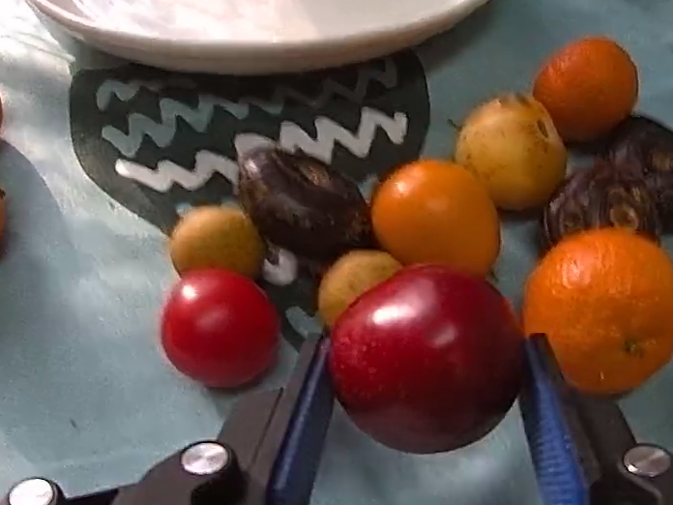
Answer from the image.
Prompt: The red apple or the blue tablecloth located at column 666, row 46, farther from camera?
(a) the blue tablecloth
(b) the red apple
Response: a

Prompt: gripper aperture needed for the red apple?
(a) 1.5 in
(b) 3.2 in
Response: a

